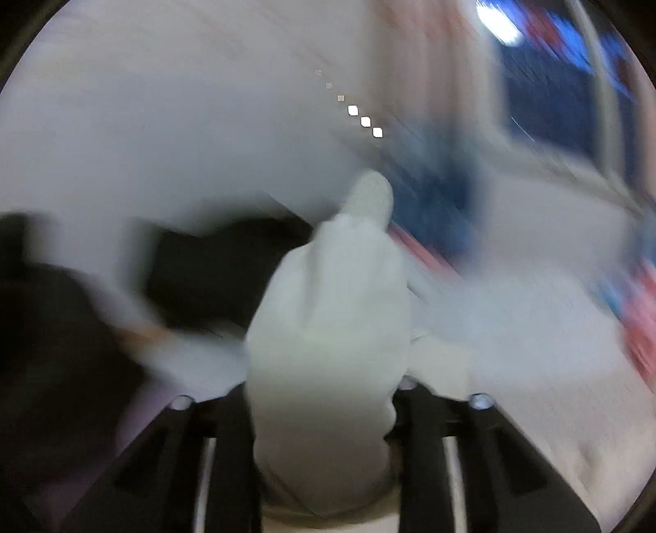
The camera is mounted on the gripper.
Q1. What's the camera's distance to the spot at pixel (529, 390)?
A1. 317 millimetres.

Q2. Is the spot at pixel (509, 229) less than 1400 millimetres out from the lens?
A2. Yep.

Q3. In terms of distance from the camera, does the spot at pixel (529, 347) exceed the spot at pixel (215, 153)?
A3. Nope.

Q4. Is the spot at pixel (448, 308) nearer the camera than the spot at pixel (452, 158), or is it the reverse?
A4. The spot at pixel (448, 308).

